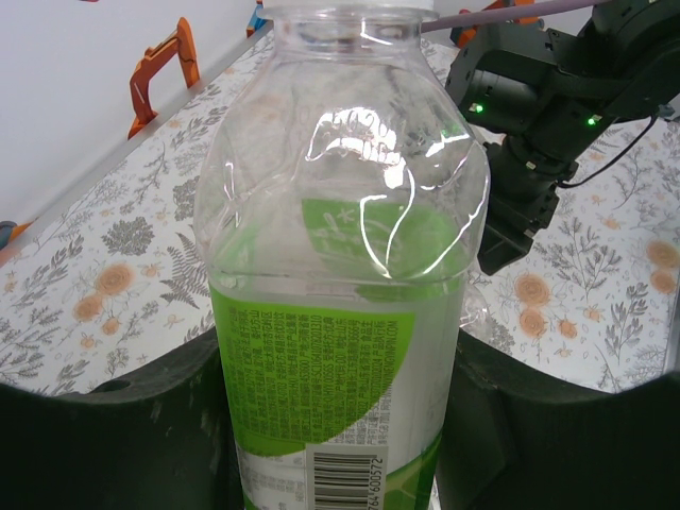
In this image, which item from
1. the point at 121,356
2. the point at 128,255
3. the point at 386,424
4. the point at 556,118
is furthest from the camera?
the point at 128,255

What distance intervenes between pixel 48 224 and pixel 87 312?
0.151 meters

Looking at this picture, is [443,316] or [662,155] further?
[662,155]

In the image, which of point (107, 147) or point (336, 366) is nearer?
point (336, 366)

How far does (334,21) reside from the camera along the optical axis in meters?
0.069

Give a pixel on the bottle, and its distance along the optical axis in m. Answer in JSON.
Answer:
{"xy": [340, 244], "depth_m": 0.067}

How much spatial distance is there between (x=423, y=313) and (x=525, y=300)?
0.454m

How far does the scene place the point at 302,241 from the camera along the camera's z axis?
0.221 ft

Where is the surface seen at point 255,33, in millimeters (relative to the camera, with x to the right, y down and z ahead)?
(-146, -404, 750)

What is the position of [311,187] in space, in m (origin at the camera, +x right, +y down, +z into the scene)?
(-0.004, -0.011, 0.068)

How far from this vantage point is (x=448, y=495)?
0.313ft

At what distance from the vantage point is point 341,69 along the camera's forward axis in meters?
0.072

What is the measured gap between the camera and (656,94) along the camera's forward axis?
0.261 meters

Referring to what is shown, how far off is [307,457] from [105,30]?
2.021 ft

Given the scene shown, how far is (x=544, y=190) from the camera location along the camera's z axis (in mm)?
369

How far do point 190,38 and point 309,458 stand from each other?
712mm

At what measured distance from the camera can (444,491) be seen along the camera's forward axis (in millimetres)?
99

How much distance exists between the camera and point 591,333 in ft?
1.492
